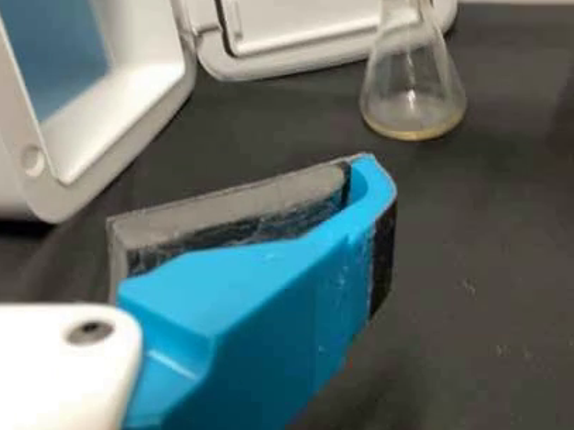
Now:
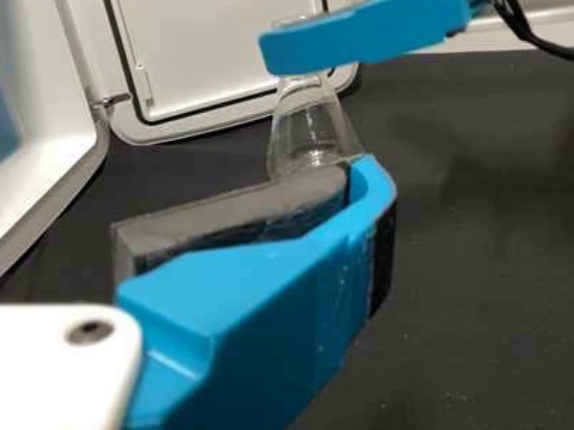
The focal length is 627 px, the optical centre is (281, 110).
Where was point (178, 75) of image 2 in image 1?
[268, 10]
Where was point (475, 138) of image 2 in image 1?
out of view
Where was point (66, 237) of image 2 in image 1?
[157, 162]
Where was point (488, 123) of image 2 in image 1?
out of view
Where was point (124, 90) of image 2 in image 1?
[214, 22]
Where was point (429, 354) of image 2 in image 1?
[541, 304]
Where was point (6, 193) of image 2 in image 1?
[99, 116]
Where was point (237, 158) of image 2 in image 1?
[325, 98]
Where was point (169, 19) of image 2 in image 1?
out of view
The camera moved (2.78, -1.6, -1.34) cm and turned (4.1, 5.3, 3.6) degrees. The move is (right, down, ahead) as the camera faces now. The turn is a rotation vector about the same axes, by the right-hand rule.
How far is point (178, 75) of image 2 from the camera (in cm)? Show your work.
Match in image 1: (268, 10)
Lens distortion: small
Corrected for the turn = (268, 10) rotated by (-4.1, -5.3, -3.6) degrees = (205, 58)
Disparity in x = 205 - 178 = 27 px
Pixels from centre = 205 - 281 = -76 px
Depth = (focal length * move right - pixels from centre * move ahead) / disparity = (627 * 2.78 - (-76) * (-1.34)) / 27 = (1743.06 - 101.84) / 27 = 1641.22 / 27 = 60.8 cm
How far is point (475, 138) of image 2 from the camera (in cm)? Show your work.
Match in image 1: out of view, so can't triangulate
Depth by eye ~ 53.3 cm
